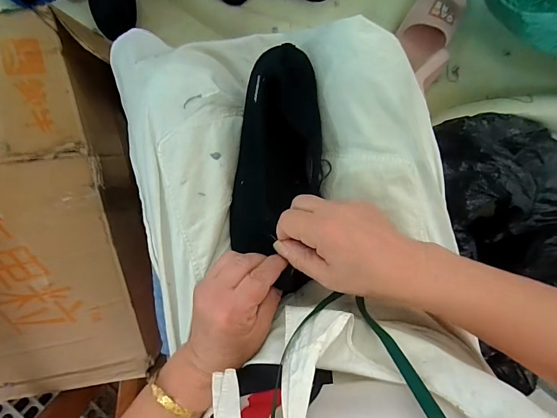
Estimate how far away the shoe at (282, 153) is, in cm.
34.2
